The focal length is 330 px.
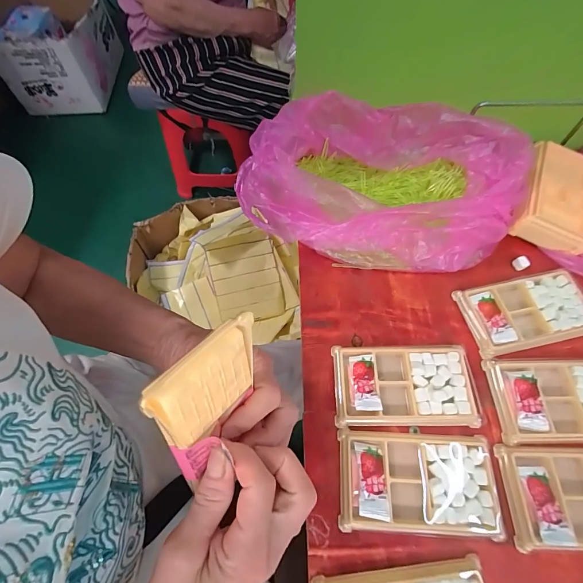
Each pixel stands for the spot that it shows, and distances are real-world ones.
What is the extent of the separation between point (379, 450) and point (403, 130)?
375mm

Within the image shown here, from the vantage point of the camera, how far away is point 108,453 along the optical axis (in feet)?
0.771

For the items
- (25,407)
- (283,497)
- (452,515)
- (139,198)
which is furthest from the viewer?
(139,198)

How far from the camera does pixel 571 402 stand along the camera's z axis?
1.064ft

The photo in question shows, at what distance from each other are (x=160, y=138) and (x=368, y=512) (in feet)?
6.100

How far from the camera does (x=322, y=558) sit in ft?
0.910

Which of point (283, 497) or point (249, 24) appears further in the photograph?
point (249, 24)

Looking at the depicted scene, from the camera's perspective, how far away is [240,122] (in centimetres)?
99.8

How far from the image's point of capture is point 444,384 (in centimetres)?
32.8

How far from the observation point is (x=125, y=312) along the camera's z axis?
0.299 meters

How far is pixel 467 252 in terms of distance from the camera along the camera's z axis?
1.238ft

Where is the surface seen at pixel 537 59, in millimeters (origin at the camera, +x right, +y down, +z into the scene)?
(263, -248, 352)

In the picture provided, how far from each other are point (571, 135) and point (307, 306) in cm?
42.0

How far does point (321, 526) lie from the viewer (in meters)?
0.287

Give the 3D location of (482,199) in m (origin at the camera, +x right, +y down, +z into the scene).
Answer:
(0.212, -0.102, 0.366)

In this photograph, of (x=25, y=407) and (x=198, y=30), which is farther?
(x=198, y=30)

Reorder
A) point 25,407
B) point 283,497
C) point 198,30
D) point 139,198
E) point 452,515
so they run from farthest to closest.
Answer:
1. point 139,198
2. point 198,30
3. point 452,515
4. point 283,497
5. point 25,407

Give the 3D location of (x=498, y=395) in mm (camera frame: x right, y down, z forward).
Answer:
(208, 105, 330)

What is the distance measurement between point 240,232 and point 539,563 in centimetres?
78.0

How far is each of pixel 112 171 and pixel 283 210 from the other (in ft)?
5.584

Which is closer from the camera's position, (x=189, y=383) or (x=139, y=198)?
(x=189, y=383)

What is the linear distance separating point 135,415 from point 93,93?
68.50 inches

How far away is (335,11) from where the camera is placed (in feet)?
2.104
